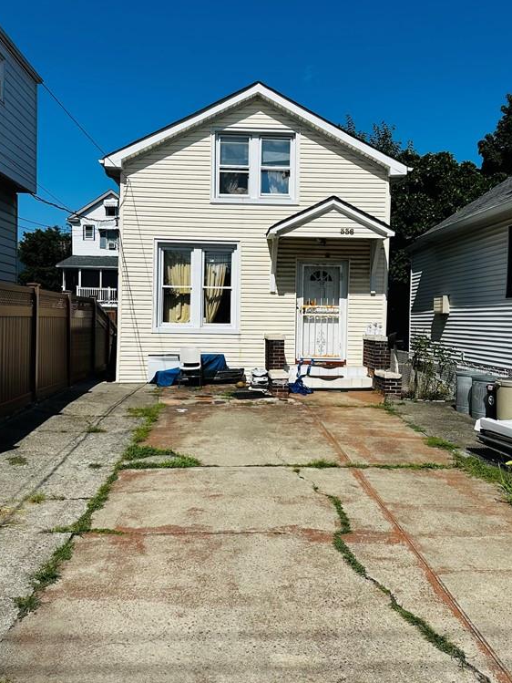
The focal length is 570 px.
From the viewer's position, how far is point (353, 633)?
323 centimetres

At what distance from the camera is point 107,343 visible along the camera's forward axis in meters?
17.3

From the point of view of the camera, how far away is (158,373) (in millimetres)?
12780

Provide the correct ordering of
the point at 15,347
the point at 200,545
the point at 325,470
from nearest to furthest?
1. the point at 200,545
2. the point at 325,470
3. the point at 15,347

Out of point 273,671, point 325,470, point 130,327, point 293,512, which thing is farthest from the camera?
point 130,327

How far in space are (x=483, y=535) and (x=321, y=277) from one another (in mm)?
9179

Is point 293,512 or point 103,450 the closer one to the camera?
point 293,512

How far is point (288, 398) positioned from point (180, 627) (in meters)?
8.37

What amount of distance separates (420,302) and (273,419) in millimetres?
11498

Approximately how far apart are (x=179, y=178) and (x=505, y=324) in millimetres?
7982

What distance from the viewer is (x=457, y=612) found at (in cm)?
348

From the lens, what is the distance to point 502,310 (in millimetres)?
12887

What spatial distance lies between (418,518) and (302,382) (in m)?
7.35

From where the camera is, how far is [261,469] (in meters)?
6.59

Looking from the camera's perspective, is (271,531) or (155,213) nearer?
(271,531)

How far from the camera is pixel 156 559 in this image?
418 cm

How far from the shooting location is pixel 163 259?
1308 centimetres

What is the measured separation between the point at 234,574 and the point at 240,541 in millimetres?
581

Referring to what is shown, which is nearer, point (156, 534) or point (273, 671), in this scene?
point (273, 671)

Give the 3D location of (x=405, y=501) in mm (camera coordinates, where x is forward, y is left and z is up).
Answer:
(5565, -1447, -1548)

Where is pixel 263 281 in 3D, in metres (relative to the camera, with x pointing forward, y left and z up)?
(13.11, -0.18, 1.38)

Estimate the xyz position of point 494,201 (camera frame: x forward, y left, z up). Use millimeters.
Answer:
(13661, -5678, 3325)

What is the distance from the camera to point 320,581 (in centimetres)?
387
